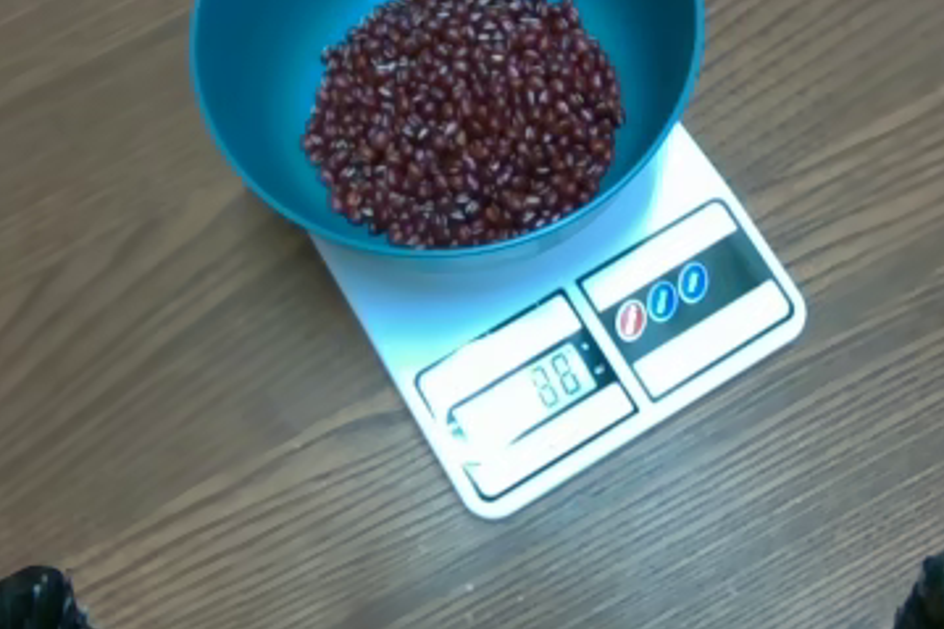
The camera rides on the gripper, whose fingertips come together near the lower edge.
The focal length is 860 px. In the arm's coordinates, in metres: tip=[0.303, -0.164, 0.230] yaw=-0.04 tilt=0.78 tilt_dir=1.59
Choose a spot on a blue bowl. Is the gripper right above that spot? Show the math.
Blue bowl: at (256, 35)
Going straight down, the gripper lands at: (524, 605)
Error right in the picture ≈ -0.097 m
Error up in the picture ≈ 0.195 m
Picture right, in the arm's axes = (cos(yaw), sin(yaw)) = (cos(-0.04), sin(-0.04)) = (0.999, -0.040)
Picture up, in the arm's axes = (-sin(yaw), cos(yaw)) = (0.040, 0.999)
Move = error right × picture right + error up × picture up = -0.097 × (0.999, -0.040) + 0.195 × (0.040, 0.999) = (-0.089, 0.199) m
Goal = tip + move = (0.303, -0.164) + (-0.089, 0.199) = (0.214, 0.035) m
Length of the move = √((-0.089)² + 0.199²) = 0.218 m
Lined up (within 0.02 m)? 0.218 ≥ 0.02, so no
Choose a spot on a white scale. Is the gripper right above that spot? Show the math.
White scale: at (708, 314)
Going straight down, the gripper lands at: (524, 605)
Error right in the picture ≈ 0.071 m
Error up in the picture ≈ 0.108 m
Picture right, in the arm's axes = (cos(yaw), sin(yaw)) = (cos(-0.04), sin(-0.04)) = (0.999, -0.040)
Picture up, in the arm's axes = (-sin(yaw), cos(yaw)) = (0.040, 0.999)
Move = error right × picture right + error up × picture up = 0.071 × (0.999, -0.040) + 0.108 × (0.040, 0.999) = (0.075, 0.105) m
Goal = tip + move = (0.303, -0.164) + (0.075, 0.105) = (0.378, -0.059) m
Length of the move = √(0.075² + 0.105²) = 0.129 m
Lined up (within 0.02 m)? 0.129 ≥ 0.02, so no
